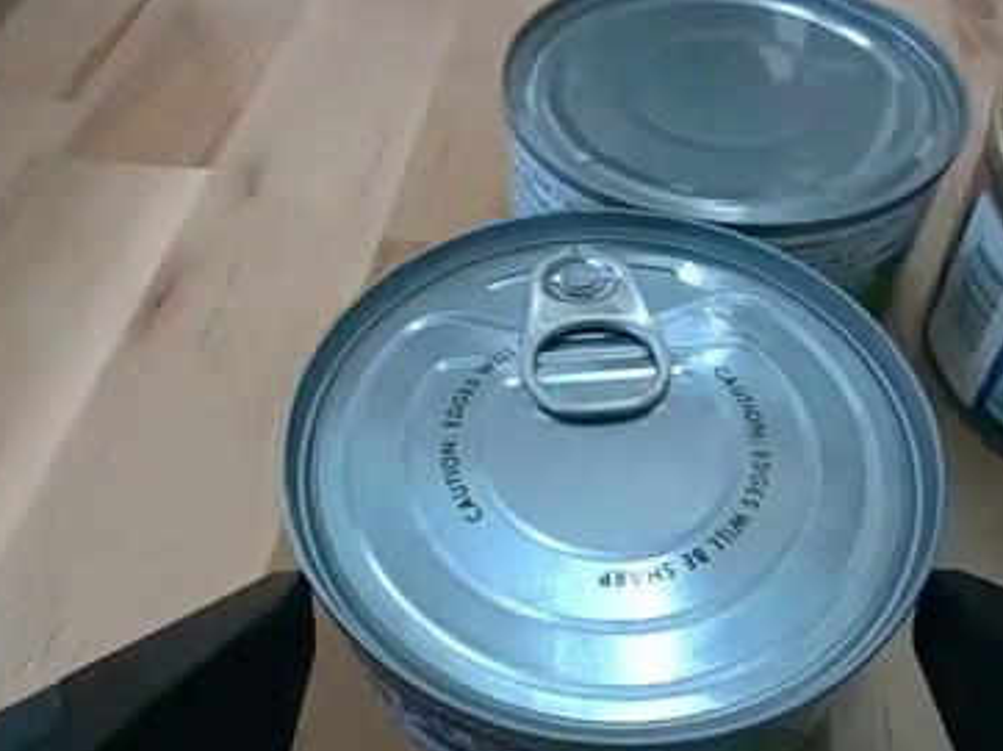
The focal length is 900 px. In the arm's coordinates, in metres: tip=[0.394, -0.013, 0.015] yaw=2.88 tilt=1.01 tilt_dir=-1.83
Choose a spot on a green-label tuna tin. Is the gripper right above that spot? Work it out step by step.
Green-label tuna tin: at (613, 455)
Spot straight below the gripper: (627, 616)
Error right in the image ~ -0.001 m
Error up in the image ~ 0.013 m
Image right, in the arm's axes = (cos(yaw), sin(yaw)) = (cos(2.88), sin(2.88)) = (-0.966, 0.259)
Image up, in the arm's axes = (-sin(yaw), cos(yaw)) = (-0.259, -0.966)
Move = error right * image right + error up * image up = -0.001 * (-0.966, 0.259) + 0.013 * (-0.259, -0.966) = (-0.002, -0.013) m
New position = tip + move = (0.394, -0.013) + (-0.002, -0.013) = (0.392, -0.026) m
Length of the move = sqrt((-0.002)**2 + (-0.013)**2) = 0.013 m
Lined up (within 0.02 m)? 0.013 < 0.02, so yes
